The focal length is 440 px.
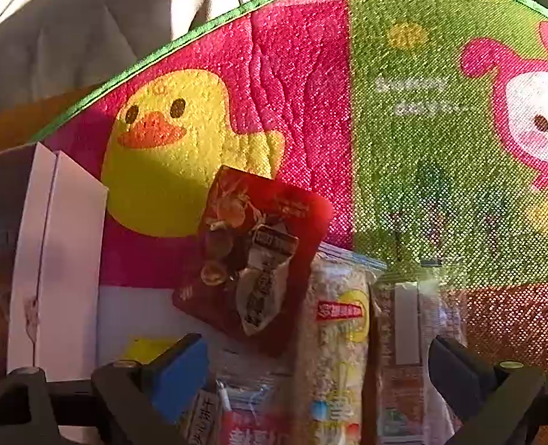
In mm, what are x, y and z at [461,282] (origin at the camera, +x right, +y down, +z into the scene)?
(87, 28, 194)

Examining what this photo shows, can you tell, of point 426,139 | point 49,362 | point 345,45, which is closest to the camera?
point 49,362

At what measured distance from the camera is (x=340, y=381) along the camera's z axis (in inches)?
6.92

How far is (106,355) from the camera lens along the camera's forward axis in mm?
232

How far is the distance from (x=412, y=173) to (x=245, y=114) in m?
0.106

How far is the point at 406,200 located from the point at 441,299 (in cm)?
5.5

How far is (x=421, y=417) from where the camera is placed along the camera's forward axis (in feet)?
0.571

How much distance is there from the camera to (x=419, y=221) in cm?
21.2

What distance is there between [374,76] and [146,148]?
0.148 metres

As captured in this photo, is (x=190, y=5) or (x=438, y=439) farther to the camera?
(x=190, y=5)

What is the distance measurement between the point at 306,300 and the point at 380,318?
3.7 centimetres

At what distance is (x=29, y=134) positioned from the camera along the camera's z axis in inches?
12.78

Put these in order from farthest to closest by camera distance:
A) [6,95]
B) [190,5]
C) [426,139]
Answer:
[6,95] → [190,5] → [426,139]

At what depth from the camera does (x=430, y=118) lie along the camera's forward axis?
0.753 ft

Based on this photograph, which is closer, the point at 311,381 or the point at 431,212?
the point at 311,381

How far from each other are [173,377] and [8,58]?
0.727 m

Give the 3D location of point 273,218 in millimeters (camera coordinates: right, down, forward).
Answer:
(0, -2, 207)

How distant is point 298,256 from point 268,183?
4.0 centimetres

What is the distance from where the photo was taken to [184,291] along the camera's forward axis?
225 millimetres

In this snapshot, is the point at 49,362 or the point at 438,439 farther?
the point at 49,362

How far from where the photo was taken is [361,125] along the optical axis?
0.241 m

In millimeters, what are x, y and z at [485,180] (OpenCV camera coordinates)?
(107, -22, 208)

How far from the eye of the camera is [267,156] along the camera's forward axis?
0.250m
